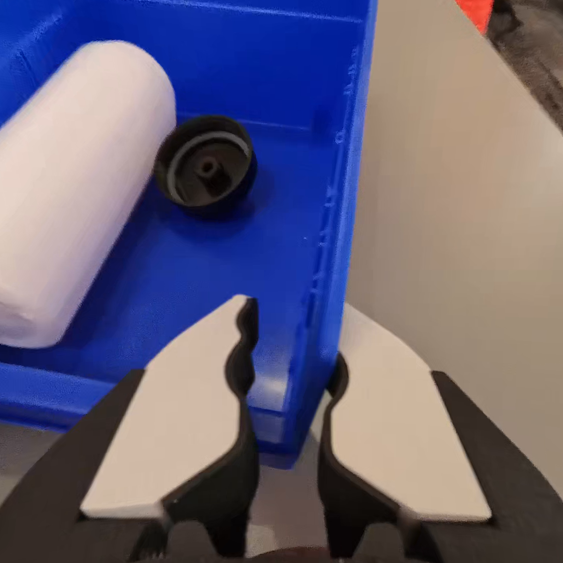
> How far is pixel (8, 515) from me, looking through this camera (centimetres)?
5.7 centimetres
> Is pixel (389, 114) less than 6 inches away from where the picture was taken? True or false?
False
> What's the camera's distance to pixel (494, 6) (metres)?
2.319 metres
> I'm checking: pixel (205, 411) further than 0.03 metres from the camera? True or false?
True
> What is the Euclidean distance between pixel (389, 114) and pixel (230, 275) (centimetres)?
23.0 centimetres
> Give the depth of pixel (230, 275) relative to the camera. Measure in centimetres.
23.7 centimetres
